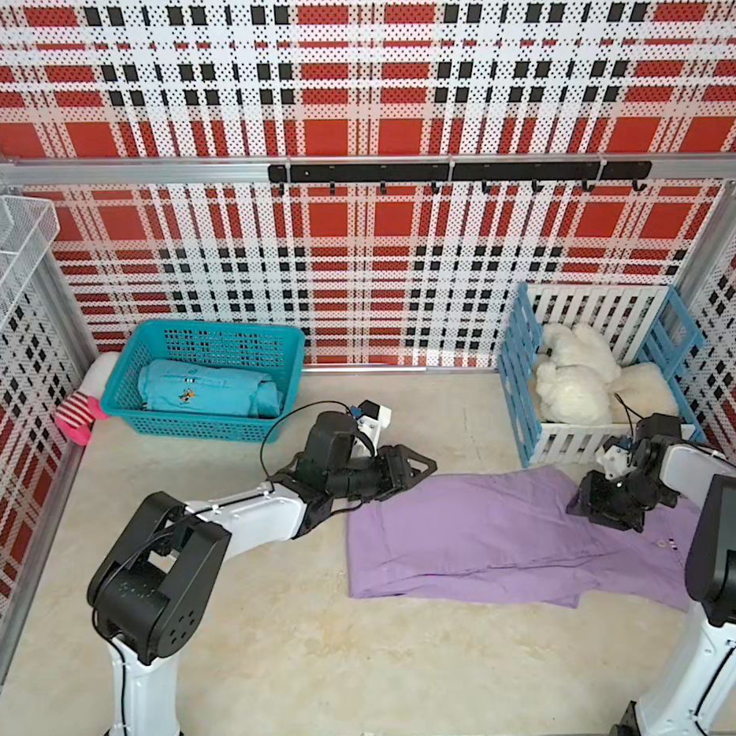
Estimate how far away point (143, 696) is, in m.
0.57
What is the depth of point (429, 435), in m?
1.14
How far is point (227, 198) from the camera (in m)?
0.98
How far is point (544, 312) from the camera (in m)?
1.14
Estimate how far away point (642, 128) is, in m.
0.88
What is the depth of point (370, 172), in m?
0.91
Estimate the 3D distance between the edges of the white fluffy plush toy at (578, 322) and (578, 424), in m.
0.24
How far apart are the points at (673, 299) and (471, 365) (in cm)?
40.2
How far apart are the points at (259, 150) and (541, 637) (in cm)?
87.6
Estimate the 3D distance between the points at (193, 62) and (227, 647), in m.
0.85
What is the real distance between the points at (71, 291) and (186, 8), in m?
0.57
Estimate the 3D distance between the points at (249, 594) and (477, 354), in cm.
70.7
